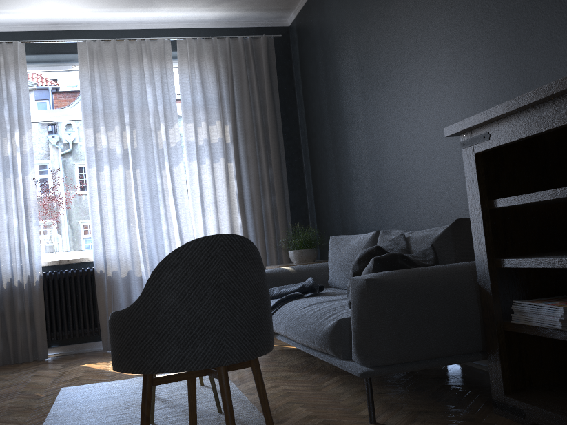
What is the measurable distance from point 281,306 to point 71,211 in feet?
9.07

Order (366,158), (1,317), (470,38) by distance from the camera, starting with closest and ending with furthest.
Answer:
1. (470,38)
2. (366,158)
3. (1,317)

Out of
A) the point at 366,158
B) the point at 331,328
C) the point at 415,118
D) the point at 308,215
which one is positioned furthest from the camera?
the point at 308,215

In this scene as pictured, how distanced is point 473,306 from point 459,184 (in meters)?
1.00

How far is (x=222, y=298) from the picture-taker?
2.11 meters

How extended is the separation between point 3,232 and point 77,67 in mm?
1729

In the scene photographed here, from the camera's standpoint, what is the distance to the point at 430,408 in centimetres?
262

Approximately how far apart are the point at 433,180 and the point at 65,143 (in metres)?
3.61

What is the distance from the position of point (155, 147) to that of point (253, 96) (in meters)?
1.05

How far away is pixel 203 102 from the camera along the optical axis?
566 centimetres

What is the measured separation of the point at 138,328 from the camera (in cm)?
209

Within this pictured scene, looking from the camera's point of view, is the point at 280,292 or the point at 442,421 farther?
the point at 280,292

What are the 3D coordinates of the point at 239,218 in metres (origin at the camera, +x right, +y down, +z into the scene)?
(-0.41, 0.06, 5.66)

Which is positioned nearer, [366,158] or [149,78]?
[366,158]

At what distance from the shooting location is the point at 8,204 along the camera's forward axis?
5105mm

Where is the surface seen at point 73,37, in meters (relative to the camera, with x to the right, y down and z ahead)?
(-1.95, -1.62, 5.58)

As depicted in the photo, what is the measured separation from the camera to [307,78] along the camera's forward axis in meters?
5.72

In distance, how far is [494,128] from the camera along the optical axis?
2.32 m

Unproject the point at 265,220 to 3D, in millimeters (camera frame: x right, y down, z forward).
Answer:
(-169, 71, 5708)

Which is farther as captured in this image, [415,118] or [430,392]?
[415,118]

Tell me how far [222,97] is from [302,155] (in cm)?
98

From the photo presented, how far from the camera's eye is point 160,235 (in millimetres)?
5390

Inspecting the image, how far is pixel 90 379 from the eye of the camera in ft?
13.1
